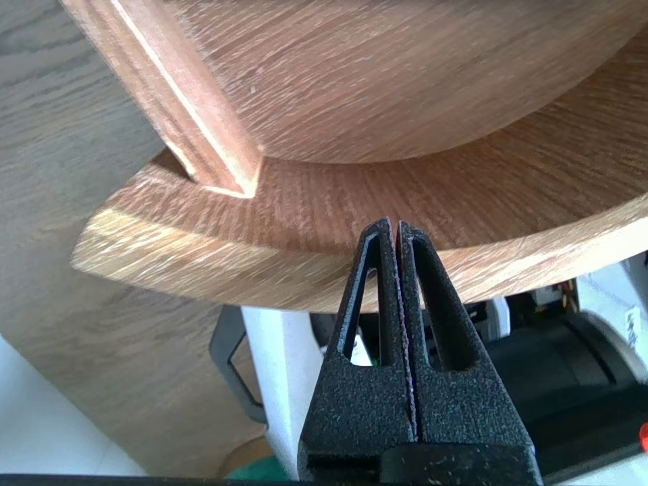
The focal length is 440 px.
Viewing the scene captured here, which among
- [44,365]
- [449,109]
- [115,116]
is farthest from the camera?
[44,365]

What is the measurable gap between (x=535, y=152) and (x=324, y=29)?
107mm

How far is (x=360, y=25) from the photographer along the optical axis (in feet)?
0.632

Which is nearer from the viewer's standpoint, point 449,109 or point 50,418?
point 449,109

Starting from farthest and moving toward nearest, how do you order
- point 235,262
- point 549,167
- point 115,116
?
1. point 115,116
2. point 549,167
3. point 235,262

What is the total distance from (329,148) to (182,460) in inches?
40.89

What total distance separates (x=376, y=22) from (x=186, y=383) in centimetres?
89.7

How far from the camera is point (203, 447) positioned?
102.0cm

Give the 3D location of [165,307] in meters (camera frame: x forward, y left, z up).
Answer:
(0.851, 0.300, -0.123)

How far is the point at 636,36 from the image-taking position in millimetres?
203

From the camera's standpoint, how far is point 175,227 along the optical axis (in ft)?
0.437

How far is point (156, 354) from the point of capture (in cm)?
89.8

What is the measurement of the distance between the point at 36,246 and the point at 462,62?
81.5 centimetres

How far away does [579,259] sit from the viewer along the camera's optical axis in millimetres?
135

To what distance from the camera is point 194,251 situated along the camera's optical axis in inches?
5.31

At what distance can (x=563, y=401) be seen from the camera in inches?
10.54

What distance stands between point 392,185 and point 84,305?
81.7cm

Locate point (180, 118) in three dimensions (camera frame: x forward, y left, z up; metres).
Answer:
(0.133, 0.042, 0.037)

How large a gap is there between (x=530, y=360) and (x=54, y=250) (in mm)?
790

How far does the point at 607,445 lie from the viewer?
8.35 inches

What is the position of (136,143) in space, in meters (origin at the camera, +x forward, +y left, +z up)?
(0.724, 0.300, 0.160)

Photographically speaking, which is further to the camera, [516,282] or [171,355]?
[171,355]
